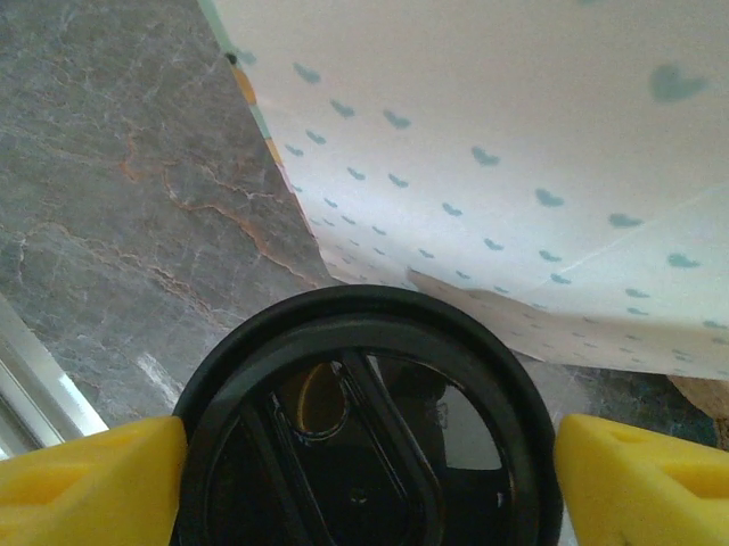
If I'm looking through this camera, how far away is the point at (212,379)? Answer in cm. ~10.2 centimetres
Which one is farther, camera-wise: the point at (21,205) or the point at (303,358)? The point at (21,205)
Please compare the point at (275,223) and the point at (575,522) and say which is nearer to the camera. The point at (575,522)
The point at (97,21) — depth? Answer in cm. ~24.6 centimetres
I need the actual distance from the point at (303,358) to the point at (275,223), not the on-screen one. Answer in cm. ~14.0 centimetres
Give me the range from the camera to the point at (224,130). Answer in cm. ~23.4 centimetres
